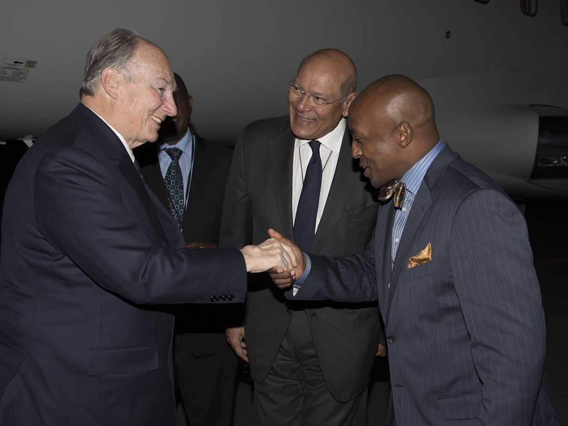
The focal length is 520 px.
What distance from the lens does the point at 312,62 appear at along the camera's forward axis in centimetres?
225

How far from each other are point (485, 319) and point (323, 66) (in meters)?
1.31

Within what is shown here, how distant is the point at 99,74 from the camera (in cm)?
158

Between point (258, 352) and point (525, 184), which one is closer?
point (258, 352)

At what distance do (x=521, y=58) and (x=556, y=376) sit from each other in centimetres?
329

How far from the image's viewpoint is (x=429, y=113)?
162 centimetres

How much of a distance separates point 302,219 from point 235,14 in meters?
2.02

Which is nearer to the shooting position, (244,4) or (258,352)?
(258,352)

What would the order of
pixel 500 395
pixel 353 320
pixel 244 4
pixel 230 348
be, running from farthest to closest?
1. pixel 244 4
2. pixel 230 348
3. pixel 353 320
4. pixel 500 395

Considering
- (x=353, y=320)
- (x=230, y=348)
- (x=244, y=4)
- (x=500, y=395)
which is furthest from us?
(x=244, y=4)

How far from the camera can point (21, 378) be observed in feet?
4.98

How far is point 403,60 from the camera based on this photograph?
4527 millimetres

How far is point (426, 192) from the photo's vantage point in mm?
1555

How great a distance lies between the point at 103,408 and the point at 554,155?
16.3ft

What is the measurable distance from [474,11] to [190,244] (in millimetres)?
3863

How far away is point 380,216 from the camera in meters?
1.91

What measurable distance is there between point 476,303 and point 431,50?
12.5ft

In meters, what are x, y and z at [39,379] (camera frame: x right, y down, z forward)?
(-0.71, 0.48, 1.51)

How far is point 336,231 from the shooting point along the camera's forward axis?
2.21 m

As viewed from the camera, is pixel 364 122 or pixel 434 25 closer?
pixel 364 122

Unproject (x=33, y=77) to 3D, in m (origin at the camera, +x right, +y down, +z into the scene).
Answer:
(-1.52, -0.82, 3.18)

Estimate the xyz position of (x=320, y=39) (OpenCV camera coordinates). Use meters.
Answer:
(0.28, -1.33, 4.00)

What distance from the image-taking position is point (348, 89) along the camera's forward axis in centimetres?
228
